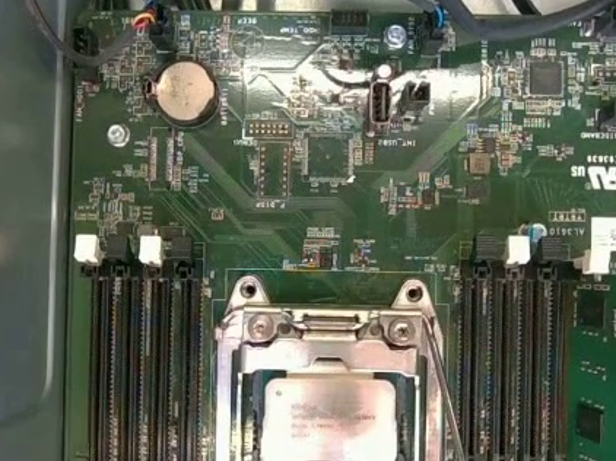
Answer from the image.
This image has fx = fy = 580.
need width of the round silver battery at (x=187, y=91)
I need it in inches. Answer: Something like 1.0 inches.
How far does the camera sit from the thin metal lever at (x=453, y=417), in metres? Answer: Somewhere near 0.192 metres.
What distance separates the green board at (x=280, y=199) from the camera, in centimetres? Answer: Somewhere near 19.8 centimetres.
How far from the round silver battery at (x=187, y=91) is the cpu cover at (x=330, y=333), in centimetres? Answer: It's about 9.3 centimetres.
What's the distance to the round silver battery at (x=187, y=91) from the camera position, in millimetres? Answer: It's about 193 millimetres away.
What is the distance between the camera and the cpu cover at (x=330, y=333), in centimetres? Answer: Its depth is about 19.1 centimetres.
